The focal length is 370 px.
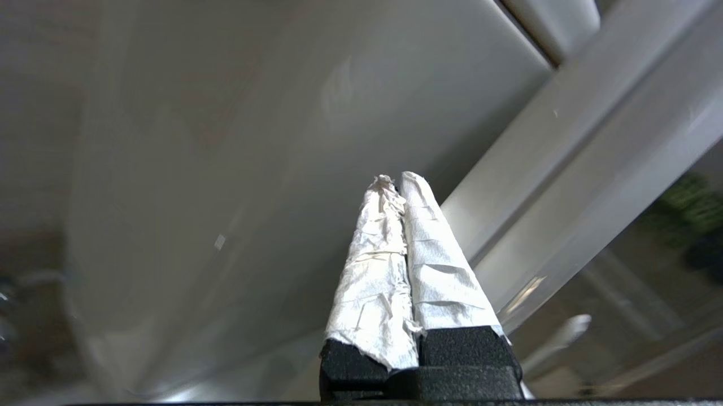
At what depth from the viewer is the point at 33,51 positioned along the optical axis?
0.953 ft

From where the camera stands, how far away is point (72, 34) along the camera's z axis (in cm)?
29.4

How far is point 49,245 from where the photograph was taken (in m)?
0.432

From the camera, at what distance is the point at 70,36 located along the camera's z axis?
29.4 centimetres

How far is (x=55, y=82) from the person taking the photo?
1.026ft

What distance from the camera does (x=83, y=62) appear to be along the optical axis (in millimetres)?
313

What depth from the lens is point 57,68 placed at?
307mm

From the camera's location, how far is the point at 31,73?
0.301 meters
